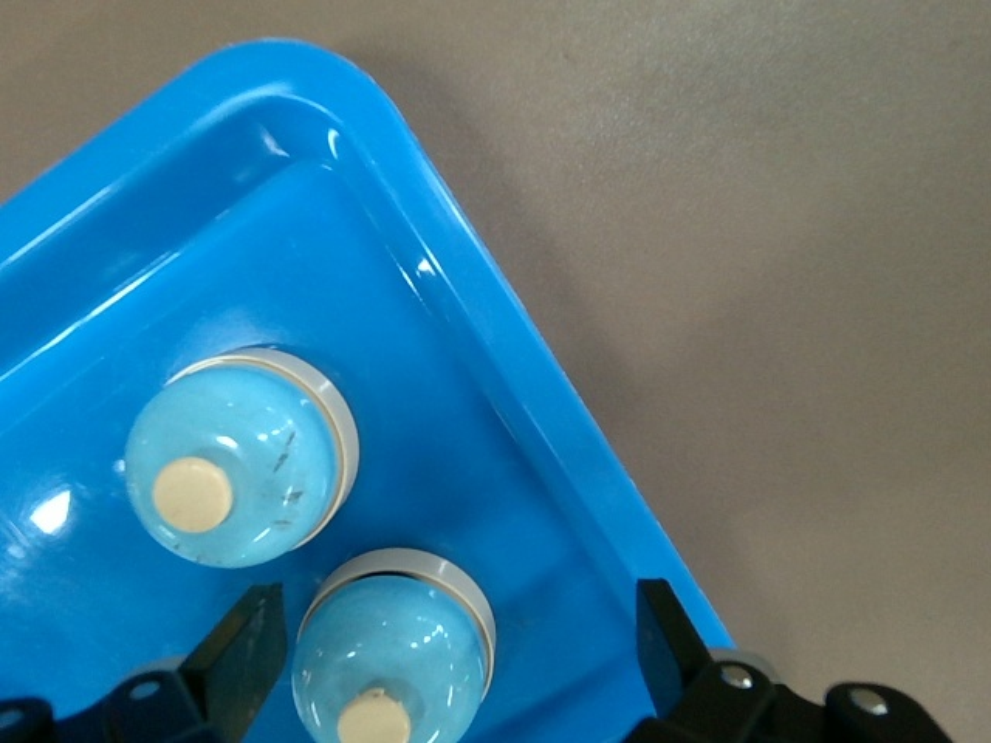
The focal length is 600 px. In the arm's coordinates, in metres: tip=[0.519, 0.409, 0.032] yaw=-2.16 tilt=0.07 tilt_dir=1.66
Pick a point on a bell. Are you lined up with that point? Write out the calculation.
Bell: at (395, 658)
Going straight down, the gripper lands at: (470, 538)
Offset right in the image ≈ -0.018 m
Offset up in the image ≈ -0.019 m
Image right, in the arm's axes = (cos(yaw), sin(yaw)) = (cos(-2.16), sin(-2.16)) = (-0.556, -0.831)
Image up, in the arm's axes = (-sin(yaw), cos(yaw)) = (0.831, -0.556)
Move = offset right * image right + offset up * image up = -0.018 * (-0.556, -0.831) + (-0.019) * (0.831, -0.556) = (-0.006, 0.026) m
Target = tip + move = (0.519, 0.409) + (-0.006, 0.026) = (0.513, 0.435) m
Length of the move = sqrt((-0.006)^2 + 0.026^2) = 0.027 m
Lined up (within 0.02 m)? 0.027 >= 0.02, so no
